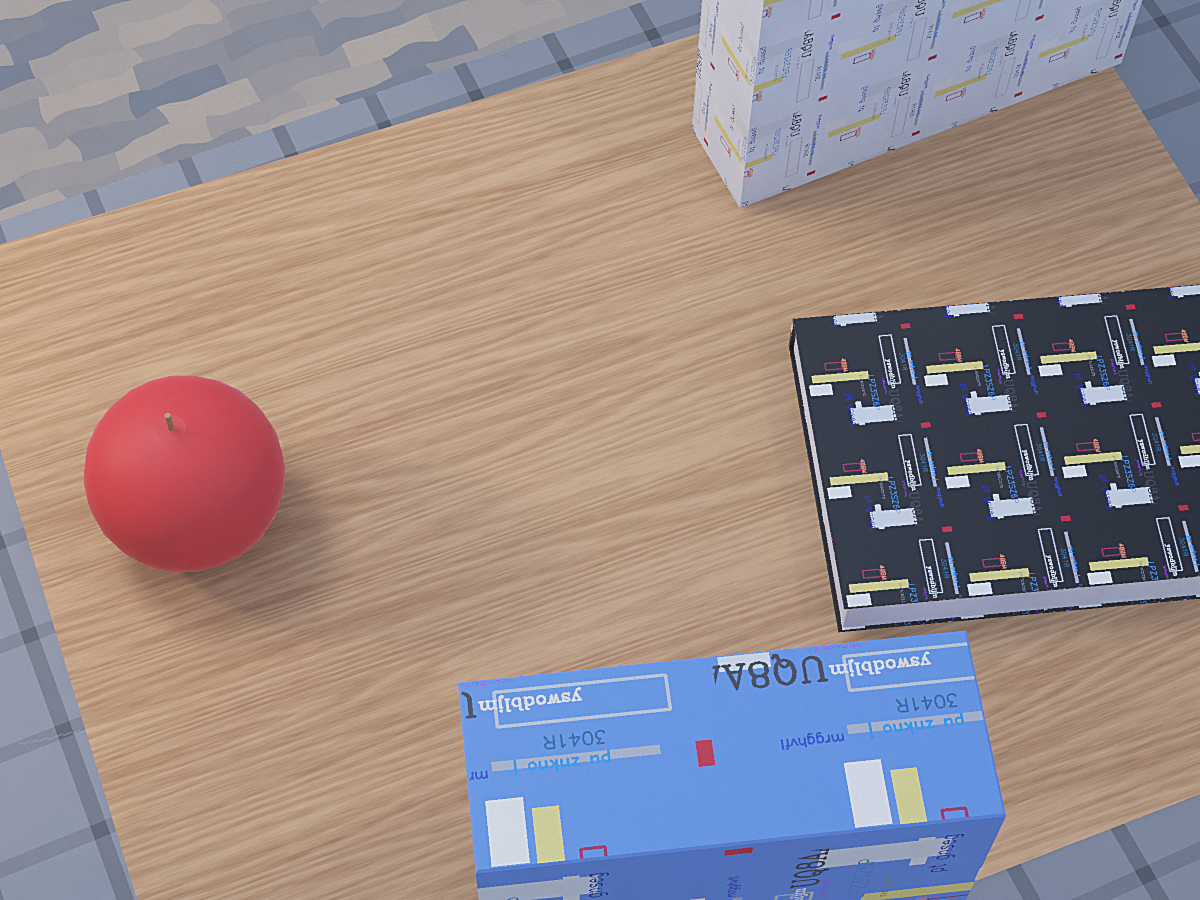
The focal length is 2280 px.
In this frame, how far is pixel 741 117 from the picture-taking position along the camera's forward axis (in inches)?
40.12

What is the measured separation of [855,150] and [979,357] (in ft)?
0.426

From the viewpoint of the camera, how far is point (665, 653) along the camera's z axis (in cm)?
95.7

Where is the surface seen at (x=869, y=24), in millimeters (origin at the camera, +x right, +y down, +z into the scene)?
(117, -185, 989)

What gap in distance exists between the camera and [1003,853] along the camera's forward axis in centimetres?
91.6

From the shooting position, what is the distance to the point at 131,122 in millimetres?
1968

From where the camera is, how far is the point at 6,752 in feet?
3.058

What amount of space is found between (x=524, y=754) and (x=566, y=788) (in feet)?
0.055

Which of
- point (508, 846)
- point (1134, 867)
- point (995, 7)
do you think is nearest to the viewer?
point (508, 846)

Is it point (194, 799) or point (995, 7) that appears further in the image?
point (995, 7)

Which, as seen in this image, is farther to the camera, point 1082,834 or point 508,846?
point 1082,834

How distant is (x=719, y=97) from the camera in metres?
1.037

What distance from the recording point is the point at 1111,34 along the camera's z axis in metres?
1.087

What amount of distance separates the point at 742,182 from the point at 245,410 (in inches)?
10.34

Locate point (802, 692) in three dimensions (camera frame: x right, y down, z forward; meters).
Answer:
(0.062, 0.074, 0.699)

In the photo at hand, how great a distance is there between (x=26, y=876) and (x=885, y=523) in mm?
379

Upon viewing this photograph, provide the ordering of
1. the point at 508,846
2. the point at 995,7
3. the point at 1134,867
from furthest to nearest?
the point at 995,7, the point at 1134,867, the point at 508,846

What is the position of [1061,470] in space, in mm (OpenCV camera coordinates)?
(197, 9, 976)

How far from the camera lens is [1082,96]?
110.5cm

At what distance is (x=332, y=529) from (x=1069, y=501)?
0.315 metres

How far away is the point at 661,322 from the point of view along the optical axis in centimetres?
103.8

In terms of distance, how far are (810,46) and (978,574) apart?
0.238 meters
